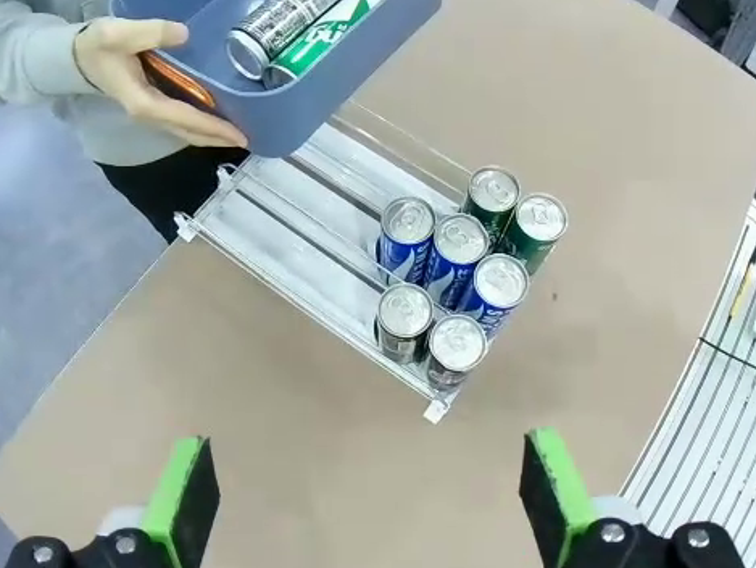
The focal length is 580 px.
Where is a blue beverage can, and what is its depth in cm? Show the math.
Pixel: (458, 246)
Opposite edges: (433, 248), (473, 269)
Span in pixels = √((473 − 433)² + (269 − 248)²) = 45 px
Physical span ≈ 4.2 cm
Depth = focal length × physical span / span in pixels = 580 × 4.2 / 45 = 54.1 cm
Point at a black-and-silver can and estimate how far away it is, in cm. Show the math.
Pixel: (402, 321)
Opposite edges: (375, 316), (427, 329)
Span in pixels = √((427 − 375)² + (329 − 316)²) = 54 px
Physical span ≈ 4.8 cm
Depth = focal length × physical span / span in pixels = 580 × 4.8 / 54 = 51.6 cm
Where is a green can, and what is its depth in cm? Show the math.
Pixel: (537, 225)
Opposite edges: (514, 215), (555, 244)
Span in pixels = √((555 − 514)² + (244 − 215)²) = 50 px
Physical span ≈ 4.8 cm
Depth = focal length × physical span / span in pixels = 580 × 4.8 / 50 = 55.7 cm
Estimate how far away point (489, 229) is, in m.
0.578
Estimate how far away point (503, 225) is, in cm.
57.9
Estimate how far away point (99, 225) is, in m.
1.690
